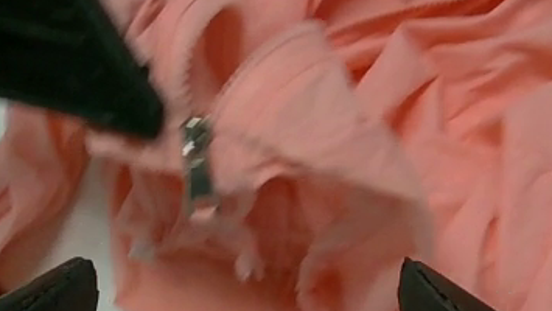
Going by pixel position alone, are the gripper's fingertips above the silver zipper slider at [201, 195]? No.
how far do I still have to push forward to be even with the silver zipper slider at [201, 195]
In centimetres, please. I'd say 4.3 centimetres.
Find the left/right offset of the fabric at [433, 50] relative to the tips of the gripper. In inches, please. 3.6 inches right or so.
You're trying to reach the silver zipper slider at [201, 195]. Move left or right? That's left.
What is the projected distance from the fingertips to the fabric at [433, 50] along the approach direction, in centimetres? 19.0 centimetres forward.
